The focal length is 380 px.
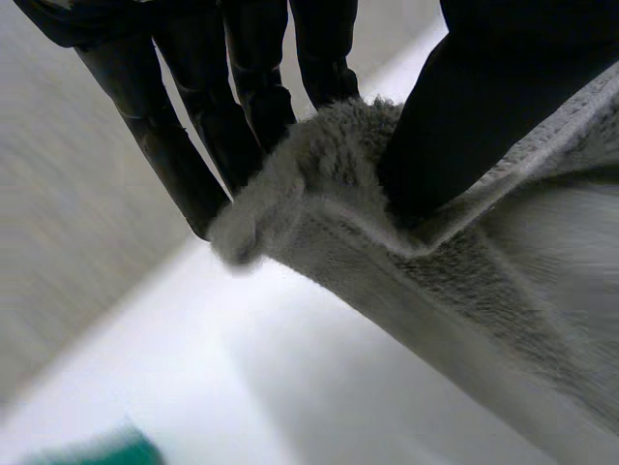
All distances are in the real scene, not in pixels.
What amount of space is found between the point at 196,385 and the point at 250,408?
0.079 metres

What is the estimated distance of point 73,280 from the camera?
0.521 meters

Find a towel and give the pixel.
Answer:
[107,450]

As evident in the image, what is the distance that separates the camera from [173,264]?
0.573 metres

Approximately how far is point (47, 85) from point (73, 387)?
0.380m

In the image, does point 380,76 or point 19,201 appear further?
point 380,76

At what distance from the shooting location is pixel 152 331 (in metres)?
0.457

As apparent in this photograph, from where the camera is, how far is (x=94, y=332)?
0.548 metres

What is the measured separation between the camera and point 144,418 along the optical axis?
0.340m

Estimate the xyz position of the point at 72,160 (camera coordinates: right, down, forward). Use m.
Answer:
(-0.313, -0.099, 0.495)

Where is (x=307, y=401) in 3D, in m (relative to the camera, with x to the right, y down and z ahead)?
(-0.002, 0.112, 0.255)

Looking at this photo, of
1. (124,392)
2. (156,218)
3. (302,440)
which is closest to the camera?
(302,440)

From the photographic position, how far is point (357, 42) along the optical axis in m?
0.689

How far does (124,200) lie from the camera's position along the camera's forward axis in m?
0.536

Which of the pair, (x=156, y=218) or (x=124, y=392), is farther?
(x=156, y=218)

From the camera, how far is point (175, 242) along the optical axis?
1.910 feet

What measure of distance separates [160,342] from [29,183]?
26.9 centimetres

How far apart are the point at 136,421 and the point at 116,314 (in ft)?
0.842
